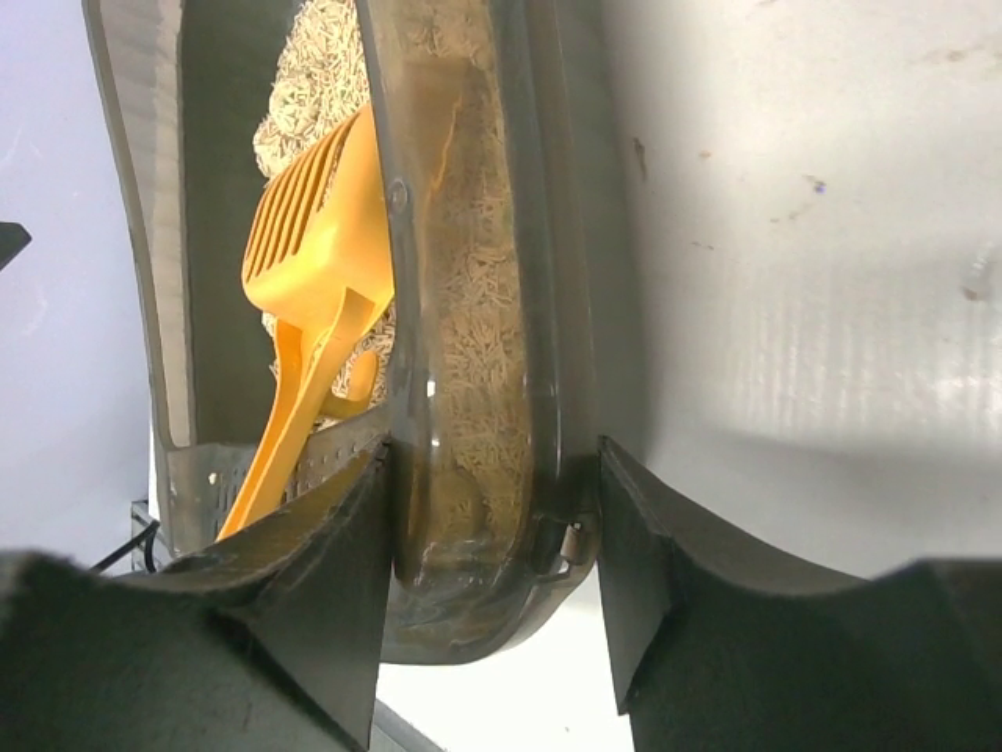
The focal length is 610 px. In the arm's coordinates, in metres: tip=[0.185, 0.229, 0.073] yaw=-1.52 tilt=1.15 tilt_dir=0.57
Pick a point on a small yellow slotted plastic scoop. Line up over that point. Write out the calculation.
Small yellow slotted plastic scoop: at (318, 270)
Spot straight below the gripper: (632, 442)
Gap right in the picture ~ -0.057 m
Gap up in the picture ~ 0.051 m
Picture right, in the arm's axes = (cos(yaw), sin(yaw)) = (cos(-1.52), sin(-1.52)) = (0.051, -0.999)
Picture up, in the arm's axes = (-sin(yaw), cos(yaw)) = (0.999, 0.051)
Move = gap right * picture right + gap up * picture up = -0.057 * (0.051, -0.999) + 0.051 * (0.999, 0.051) = (0.048, 0.060) m
Target = tip + move = (0.185, 0.229) + (0.048, 0.060) = (0.233, 0.289) m
Distance to move = sqrt(0.048**2 + 0.060**2) = 0.077 m
Lined up before the move (within 0.02 m)? 0.077 >= 0.02, so no
